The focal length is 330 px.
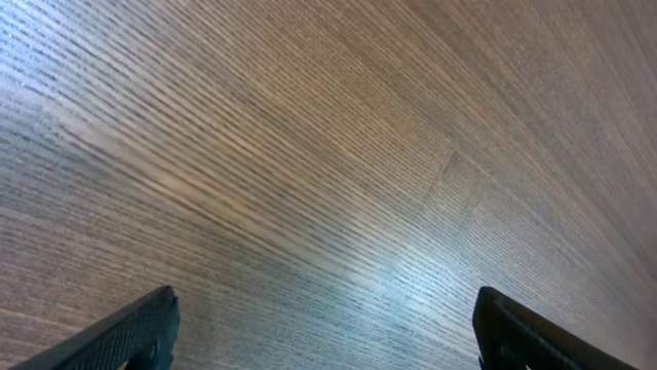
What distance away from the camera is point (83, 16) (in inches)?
4.45

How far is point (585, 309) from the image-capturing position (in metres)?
0.28

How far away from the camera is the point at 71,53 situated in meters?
0.11

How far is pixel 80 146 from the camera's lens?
11.6 centimetres

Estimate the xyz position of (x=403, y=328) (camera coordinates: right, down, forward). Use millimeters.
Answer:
(43, 82, 192)

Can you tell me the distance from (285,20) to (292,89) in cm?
3.0

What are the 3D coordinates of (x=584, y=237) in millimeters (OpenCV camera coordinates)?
(209, 42, 270)

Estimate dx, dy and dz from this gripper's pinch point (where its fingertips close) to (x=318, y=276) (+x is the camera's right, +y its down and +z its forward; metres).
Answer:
(-0.004, 0.011, 0.068)

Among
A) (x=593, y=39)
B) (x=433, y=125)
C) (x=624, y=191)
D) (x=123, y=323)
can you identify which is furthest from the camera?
(x=624, y=191)

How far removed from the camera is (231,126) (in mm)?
138

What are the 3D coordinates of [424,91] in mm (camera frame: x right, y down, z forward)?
(52, -51, 181)

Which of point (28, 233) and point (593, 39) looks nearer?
point (28, 233)

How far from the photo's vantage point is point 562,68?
9.23 inches

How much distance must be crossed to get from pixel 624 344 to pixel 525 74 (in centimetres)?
29.5

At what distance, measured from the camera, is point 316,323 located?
165mm

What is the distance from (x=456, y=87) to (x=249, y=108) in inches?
4.75

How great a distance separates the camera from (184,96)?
0.424 feet

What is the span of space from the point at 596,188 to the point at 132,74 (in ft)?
1.08

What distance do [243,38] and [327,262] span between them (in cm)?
10.8

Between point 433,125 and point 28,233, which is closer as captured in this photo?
point 28,233

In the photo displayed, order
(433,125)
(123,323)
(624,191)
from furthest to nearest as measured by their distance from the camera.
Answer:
(624,191)
(433,125)
(123,323)

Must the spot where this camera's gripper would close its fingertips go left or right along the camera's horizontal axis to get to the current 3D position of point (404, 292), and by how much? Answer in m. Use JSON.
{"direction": "right", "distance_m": 0.044}

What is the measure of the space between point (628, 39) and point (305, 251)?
12.48 inches

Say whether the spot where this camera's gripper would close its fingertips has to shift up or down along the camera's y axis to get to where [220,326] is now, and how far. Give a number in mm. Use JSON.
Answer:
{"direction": "down", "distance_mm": 27}

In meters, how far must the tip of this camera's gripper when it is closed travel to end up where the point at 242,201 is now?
0.07

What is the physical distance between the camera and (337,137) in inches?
6.31

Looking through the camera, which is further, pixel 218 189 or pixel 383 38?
pixel 383 38
